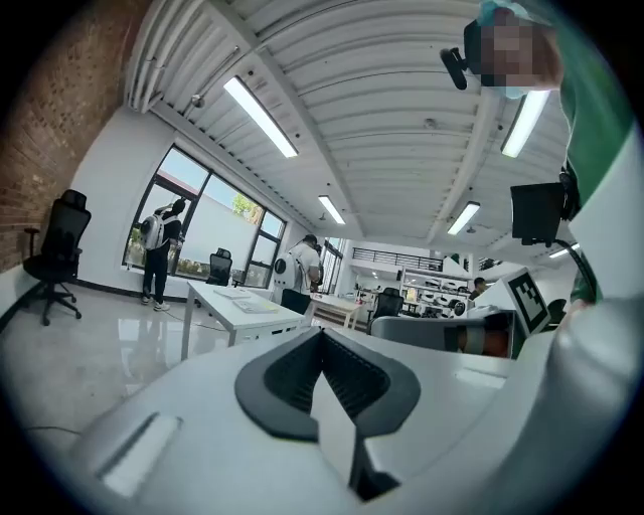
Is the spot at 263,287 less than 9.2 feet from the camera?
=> No.
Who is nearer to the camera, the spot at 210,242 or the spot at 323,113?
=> I'd say the spot at 323,113.
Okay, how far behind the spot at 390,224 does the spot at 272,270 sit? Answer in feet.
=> The spot at 272,270 is farther by 2 feet.
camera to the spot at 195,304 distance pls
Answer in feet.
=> It's about 7 feet away.
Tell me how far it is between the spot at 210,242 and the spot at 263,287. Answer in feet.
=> It comes to 7 feet.
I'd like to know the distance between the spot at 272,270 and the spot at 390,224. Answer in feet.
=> About 12 feet.
